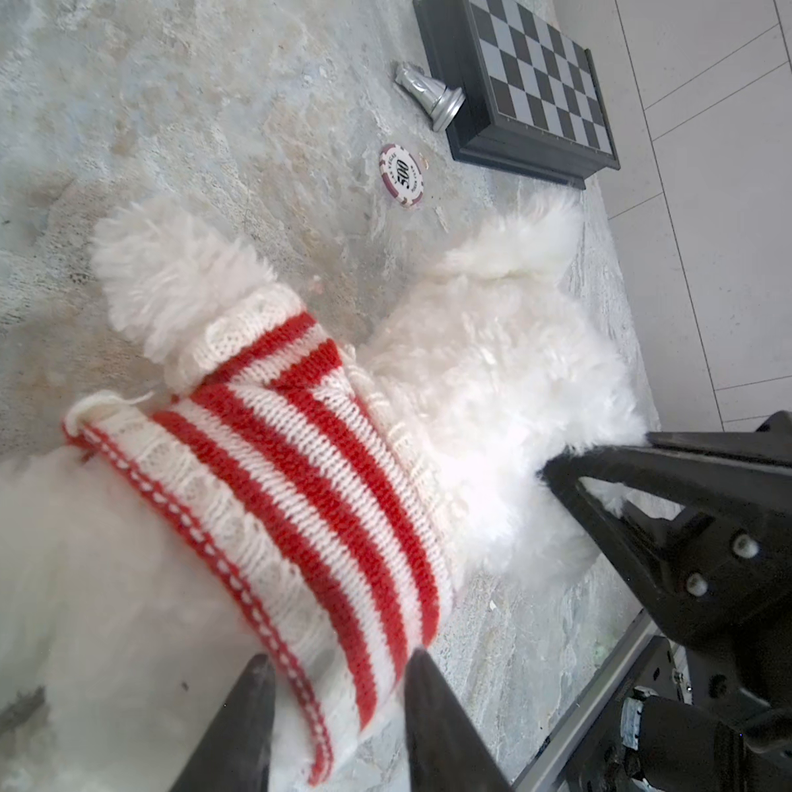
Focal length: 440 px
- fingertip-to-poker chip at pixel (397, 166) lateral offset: Right 4.5 centimetres
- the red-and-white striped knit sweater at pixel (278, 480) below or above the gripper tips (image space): Above
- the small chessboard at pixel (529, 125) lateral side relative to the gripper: Right
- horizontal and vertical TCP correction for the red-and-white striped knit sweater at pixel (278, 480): Left 1.3 centimetres and up 2.9 centimetres
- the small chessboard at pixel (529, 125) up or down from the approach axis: Up
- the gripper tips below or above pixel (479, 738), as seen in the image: Above
